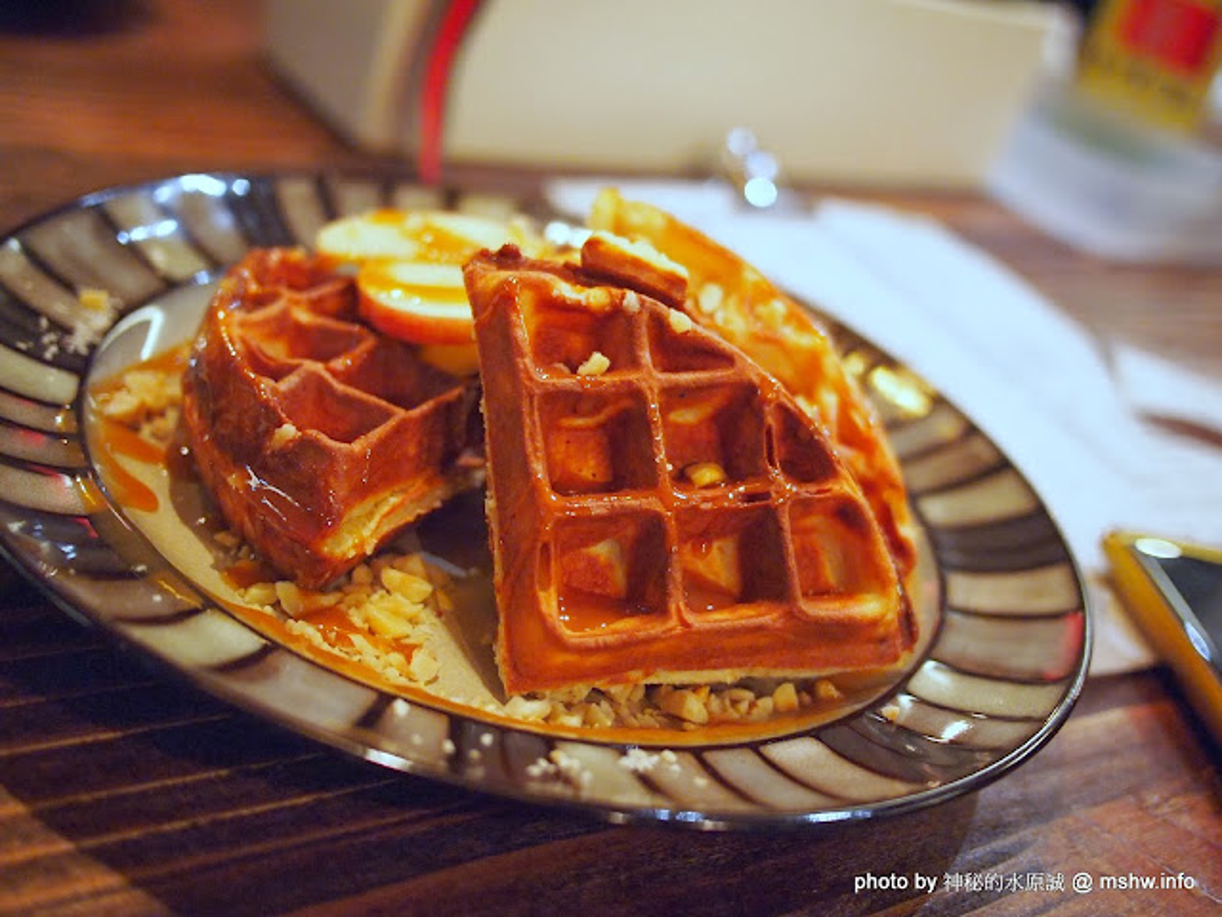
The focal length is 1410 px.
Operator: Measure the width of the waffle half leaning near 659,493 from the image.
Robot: Around 74 millimetres.
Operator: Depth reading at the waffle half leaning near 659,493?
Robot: Around 269 millimetres.
